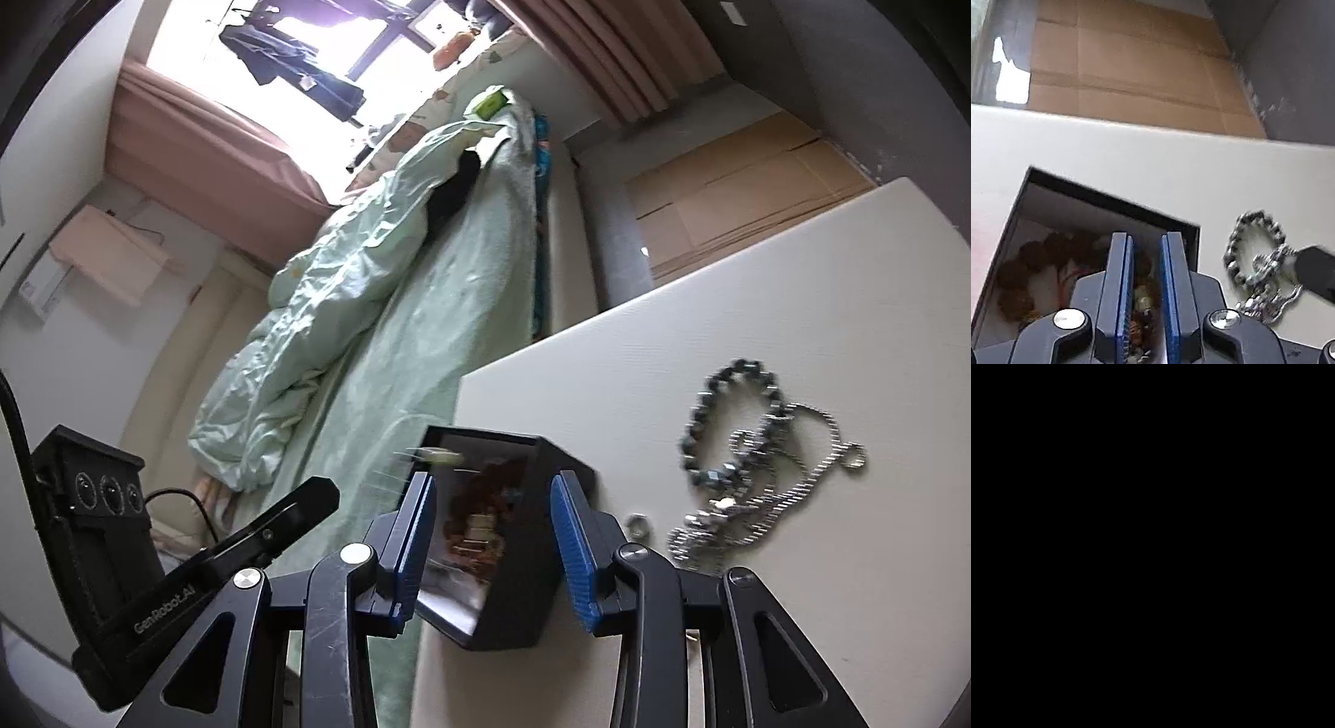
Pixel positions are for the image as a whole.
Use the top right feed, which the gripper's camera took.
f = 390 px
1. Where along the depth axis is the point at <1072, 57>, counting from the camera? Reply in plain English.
That's 0.991 meters.
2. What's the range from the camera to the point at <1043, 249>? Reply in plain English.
Roughly 0.220 meters.
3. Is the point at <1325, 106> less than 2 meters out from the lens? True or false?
true
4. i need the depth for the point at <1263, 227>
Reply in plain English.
0.320 meters.
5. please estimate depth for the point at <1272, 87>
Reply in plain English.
Approximately 1.095 meters.
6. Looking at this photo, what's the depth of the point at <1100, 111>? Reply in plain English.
0.925 meters or so.
